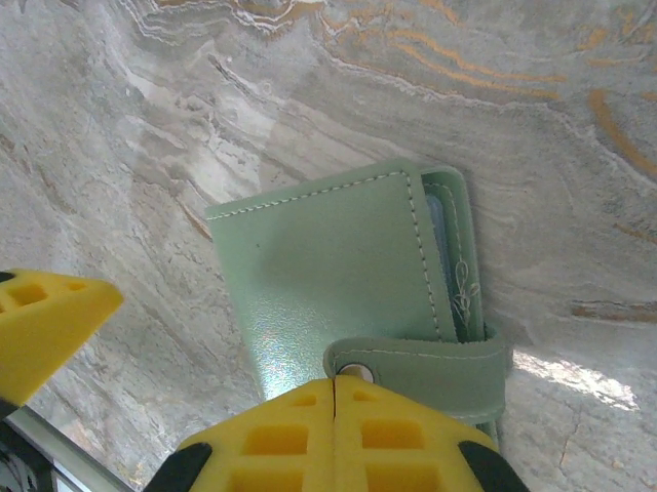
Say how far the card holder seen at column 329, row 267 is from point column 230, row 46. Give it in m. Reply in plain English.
The estimated distance from point column 230, row 46 to the card holder seen at column 329, row 267 is 0.079 m.

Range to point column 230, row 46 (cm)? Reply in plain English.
The range from the camera to point column 230, row 46 is 12.7 cm.

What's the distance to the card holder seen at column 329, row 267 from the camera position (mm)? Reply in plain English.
From where the picture was taken, the card holder seen at column 329, row 267 is about 107 mm away.

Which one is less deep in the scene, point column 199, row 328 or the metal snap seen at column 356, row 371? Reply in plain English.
Between point column 199, row 328 and the metal snap seen at column 356, row 371, the one more in the foreground is the metal snap seen at column 356, row 371.

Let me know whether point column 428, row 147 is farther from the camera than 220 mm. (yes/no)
No.

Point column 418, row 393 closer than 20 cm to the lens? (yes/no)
Yes.

